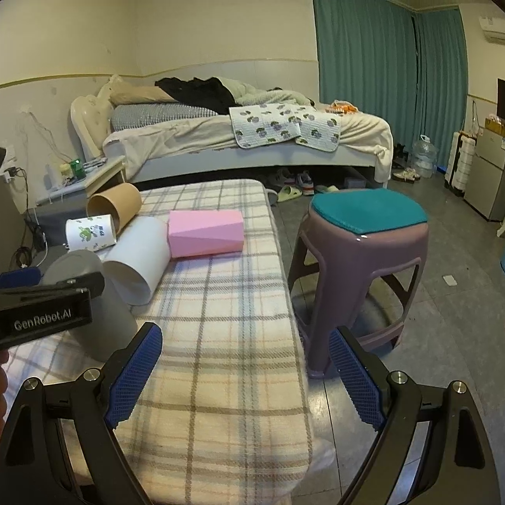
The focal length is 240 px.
how long is the thing, the pink box
[centimeters] Answer: Roughly 9.5 cm.
Determine the physical width of the pink box. [centimeters] Answer: Roughly 5.8 cm.
Report the point-to-point distance between the teal seat located at x=366, y=211 and the brown cup located at x=122, y=202. [centimeters] Answer: Roughly 51.1 cm.
